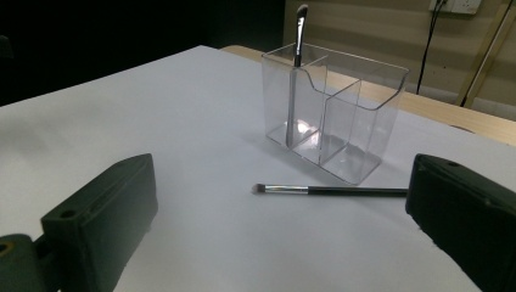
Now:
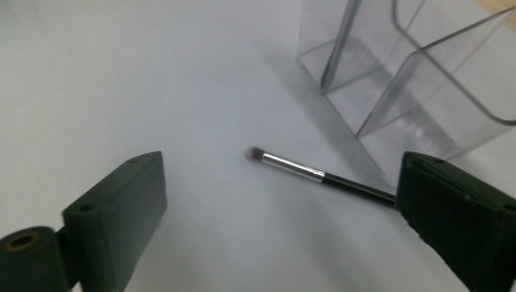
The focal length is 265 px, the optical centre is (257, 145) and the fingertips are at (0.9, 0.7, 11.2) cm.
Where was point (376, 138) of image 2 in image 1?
[331, 163]
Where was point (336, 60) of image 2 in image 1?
[292, 125]
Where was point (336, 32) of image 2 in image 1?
[286, 114]
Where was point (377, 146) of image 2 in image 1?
[333, 164]
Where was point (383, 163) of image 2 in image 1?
[341, 173]
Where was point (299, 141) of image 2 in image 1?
[285, 176]
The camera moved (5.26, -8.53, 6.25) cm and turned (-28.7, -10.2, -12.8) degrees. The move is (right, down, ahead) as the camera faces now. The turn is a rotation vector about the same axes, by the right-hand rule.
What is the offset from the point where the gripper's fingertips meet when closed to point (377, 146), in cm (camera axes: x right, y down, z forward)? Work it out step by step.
In image 1: (333, 164)
Lens distortion: small
Without the rotation = (333, 164) rotated by (28.7, 10.2, 12.8) degrees = (406, 47)
Parallax in y = 47 - 146 = -99 px
Pixels from centre = 47 - 145 = -98 px
Depth = (focal length * move down - pixels from centre * move ahead) / parallax = (265 * (-8.53) - (-98) * 6.25) / (-99) = (-2260.45 - (-612.5)) / (-99) = -1647.95 / (-99) = 16.6 cm
Right of the camera = (x - centre x) * depth / focal length = (377 - 257) * 16.6 / 265 = 7.5 cm
Down from the camera = (y - centre y) * depth / focal length = (146 - 145) * 16.6 / 265 = 0.1 cm
Offset = (right, down, depth) - fingertips = (7.5, 0.1, 16.6) - (0.9, 0.7, 11.2) = (6.6, -0.6, 5.4) cm
Between the fingers? no
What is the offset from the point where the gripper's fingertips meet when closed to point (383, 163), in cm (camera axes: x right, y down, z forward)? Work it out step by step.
In image 1: (341, 173)
Lens distortion: small
Without the rotation = (341, 173) rotated by (28.7, 10.2, 12.8) degrees = (411, 60)
Parallax in y = 60 - 163 = -103 px
Pixels from centre = 60 - 145 = -85 px
Depth = (focal length * move down - pixels from centre * move ahead) / parallax = (265 * (-8.53) - (-85) * 6.25) / (-103) = (-2260.45 - (-531.25)) / (-103) = -1729.2 / (-103) = 16.8 cm
Right of the camera = (x - centre x) * depth / focal length = (383 - 257) * 16.8 / 265 = 8.0 cm
Down from the camera = (y - centre y) * depth / focal length = (163 - 145) * 16.8 / 265 = 1.1 cm
Offset = (right, down, depth) - fingertips = (8.0, 1.1, 16.8) - (0.9, 0.7, 11.2) = (7.1, 0.4, 5.6) cm
Between the fingers? no
